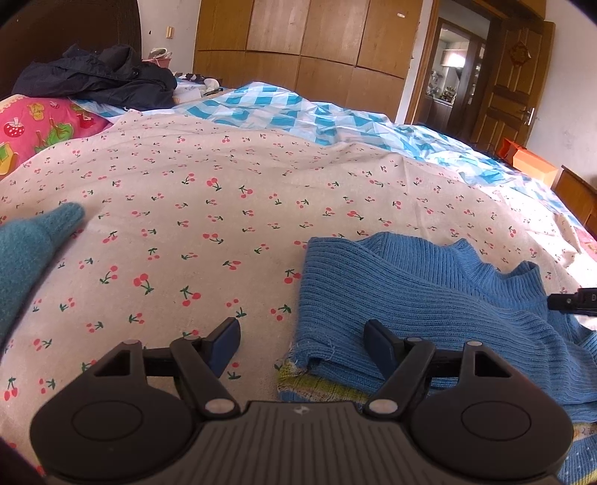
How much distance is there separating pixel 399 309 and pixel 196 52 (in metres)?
2.422

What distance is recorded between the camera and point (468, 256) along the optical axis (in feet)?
0.797

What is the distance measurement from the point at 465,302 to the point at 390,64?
223.1 centimetres

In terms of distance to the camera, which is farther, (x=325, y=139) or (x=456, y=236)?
(x=325, y=139)

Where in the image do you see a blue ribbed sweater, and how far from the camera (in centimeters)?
(410, 284), 18.9 centimeters

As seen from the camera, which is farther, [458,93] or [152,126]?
[458,93]

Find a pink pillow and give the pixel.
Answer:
[37,127]

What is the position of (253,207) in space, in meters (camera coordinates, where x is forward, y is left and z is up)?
(0.279, 0.049, 0.052)

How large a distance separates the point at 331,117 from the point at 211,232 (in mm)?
646

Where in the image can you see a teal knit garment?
(26, 254)

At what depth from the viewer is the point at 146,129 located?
405 mm

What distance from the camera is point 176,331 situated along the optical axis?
15.1 centimetres

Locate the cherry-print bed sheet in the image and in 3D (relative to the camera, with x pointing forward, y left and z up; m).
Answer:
(209,224), at (0.242, 0.083, 0.031)

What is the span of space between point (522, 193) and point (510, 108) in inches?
90.75

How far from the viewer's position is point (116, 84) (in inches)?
18.10

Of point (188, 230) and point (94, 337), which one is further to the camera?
point (188, 230)

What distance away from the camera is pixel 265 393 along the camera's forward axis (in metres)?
0.134

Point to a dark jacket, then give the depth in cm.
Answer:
[101, 75], 40.1 cm

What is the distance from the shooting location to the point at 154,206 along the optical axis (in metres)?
0.241

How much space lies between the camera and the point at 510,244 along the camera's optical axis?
1.046 feet

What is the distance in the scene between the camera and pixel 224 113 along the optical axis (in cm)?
59.3

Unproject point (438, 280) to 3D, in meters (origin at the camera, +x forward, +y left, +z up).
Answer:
(0.213, -0.116, -0.018)
